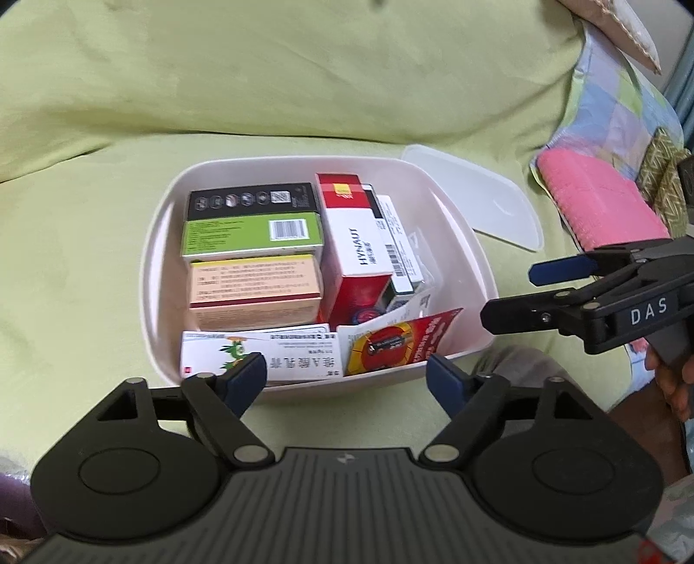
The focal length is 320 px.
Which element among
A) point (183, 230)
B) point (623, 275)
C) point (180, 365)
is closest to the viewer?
point (623, 275)

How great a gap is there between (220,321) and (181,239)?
8.7 centimetres

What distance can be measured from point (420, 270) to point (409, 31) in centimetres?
41.3

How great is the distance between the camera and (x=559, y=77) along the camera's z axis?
479 millimetres

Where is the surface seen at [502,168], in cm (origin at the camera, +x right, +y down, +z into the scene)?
(35.2, -26.6, 65.2)

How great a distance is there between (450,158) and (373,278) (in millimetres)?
465

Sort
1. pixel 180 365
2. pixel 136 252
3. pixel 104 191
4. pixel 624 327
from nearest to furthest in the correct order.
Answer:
pixel 624 327 → pixel 180 365 → pixel 136 252 → pixel 104 191

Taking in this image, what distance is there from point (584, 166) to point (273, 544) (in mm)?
839

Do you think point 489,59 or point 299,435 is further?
point 489,59

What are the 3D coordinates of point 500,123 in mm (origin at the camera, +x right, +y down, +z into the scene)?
(336, -354, 599)

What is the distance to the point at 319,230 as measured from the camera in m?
0.28

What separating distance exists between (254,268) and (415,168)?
210mm

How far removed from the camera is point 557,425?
62mm

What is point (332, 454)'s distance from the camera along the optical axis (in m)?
0.06

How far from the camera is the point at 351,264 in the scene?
259 millimetres

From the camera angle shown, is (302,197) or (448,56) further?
(448,56)

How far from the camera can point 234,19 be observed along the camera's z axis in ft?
1.17

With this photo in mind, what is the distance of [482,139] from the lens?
2.082 ft

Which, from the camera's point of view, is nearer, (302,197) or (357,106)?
(302,197)

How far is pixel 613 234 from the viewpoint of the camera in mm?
482

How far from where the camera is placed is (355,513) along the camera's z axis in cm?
4.4

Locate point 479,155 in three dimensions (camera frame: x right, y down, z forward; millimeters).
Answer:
(293, -290, 650)

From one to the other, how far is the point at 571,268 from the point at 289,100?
505 mm
